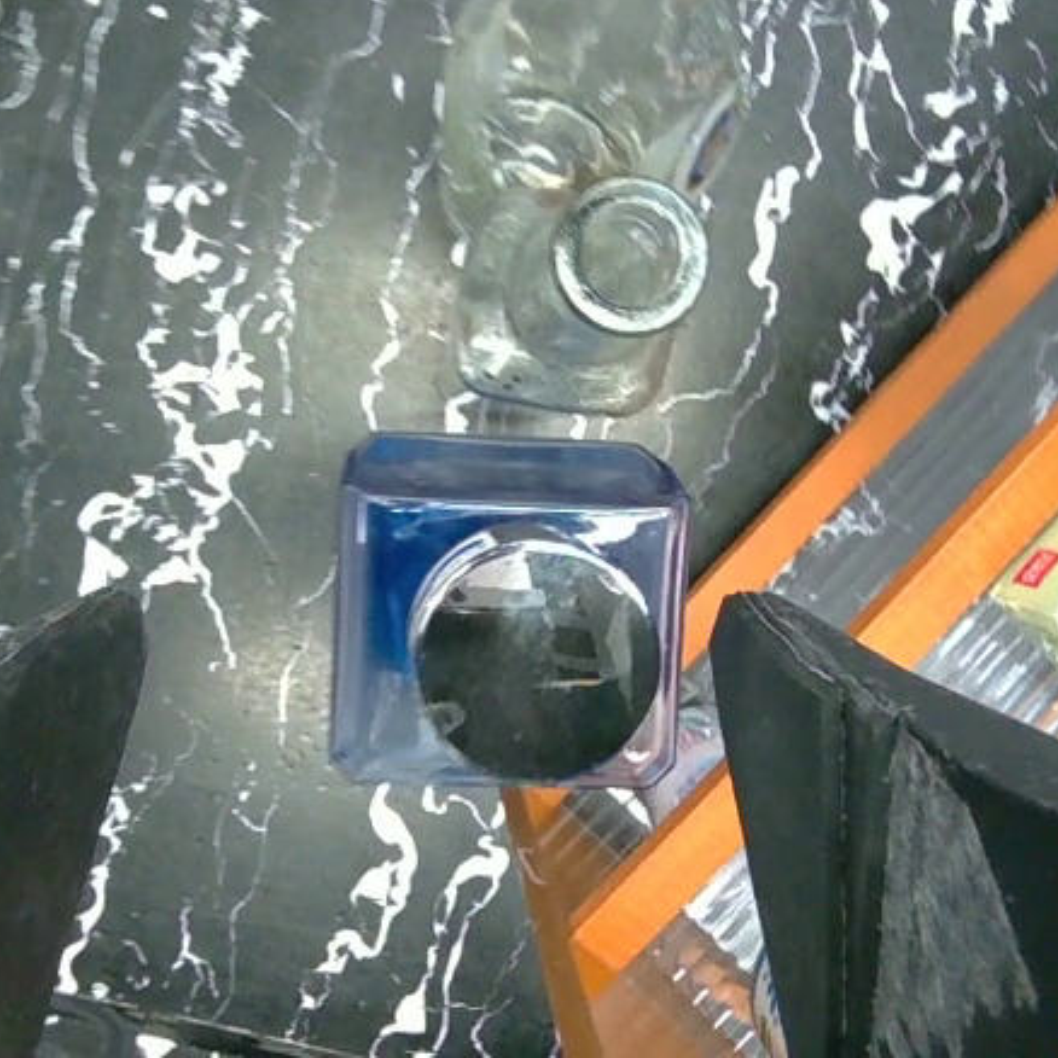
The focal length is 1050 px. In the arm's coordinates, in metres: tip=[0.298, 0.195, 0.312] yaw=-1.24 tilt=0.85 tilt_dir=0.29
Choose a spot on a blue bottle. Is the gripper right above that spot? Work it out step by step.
Blue bottle: at (508, 624)
Where the gripper would land: (429, 612)
Offset right in the image ≈ 0.011 m
Offset up in the image ≈ -0.002 m
Image right, in the arm's axes = (cos(yaw), sin(yaw)) = (cos(-1.24), sin(-1.24)) = (0.325, -0.946)
Image up, in the arm's axes = (-sin(yaw), cos(yaw)) = (0.946, 0.325)
Move = offset right × image right + offset up × image up = 0.011 × (0.325, -0.946) + (-0.002) × (0.946, 0.325) = (0.002, -0.011) m
Target = tip + move = (0.298, 0.195) + (0.002, -0.011) = (0.300, 0.184) m
Length of the move = √(0.002² + (-0.011)²) = 0.011 m
Lined up (within 0.02 m)? 0.011 < 0.02, so yes
